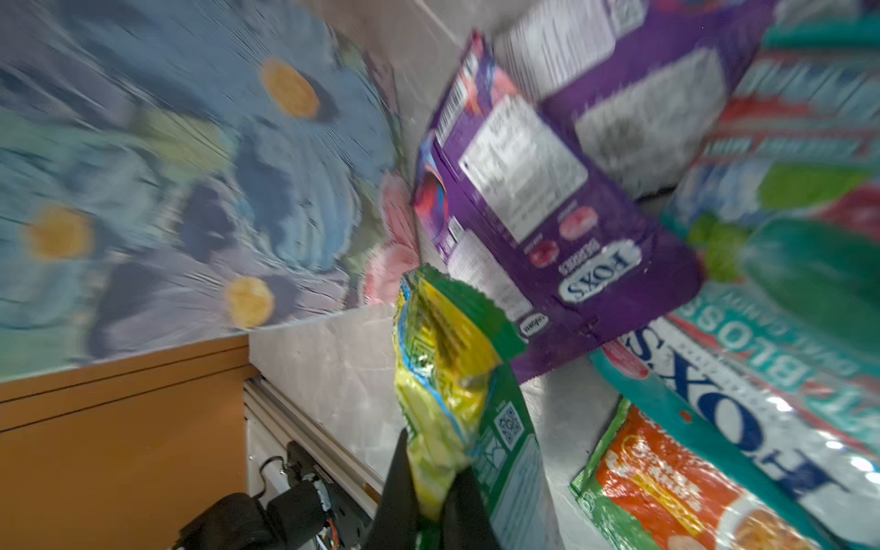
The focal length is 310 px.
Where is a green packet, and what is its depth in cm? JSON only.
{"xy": [456, 340], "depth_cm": 7.2}
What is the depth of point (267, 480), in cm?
57.1
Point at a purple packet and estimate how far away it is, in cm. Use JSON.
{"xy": [533, 228], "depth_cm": 16.9}
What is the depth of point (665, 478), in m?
0.16
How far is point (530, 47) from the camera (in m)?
0.18
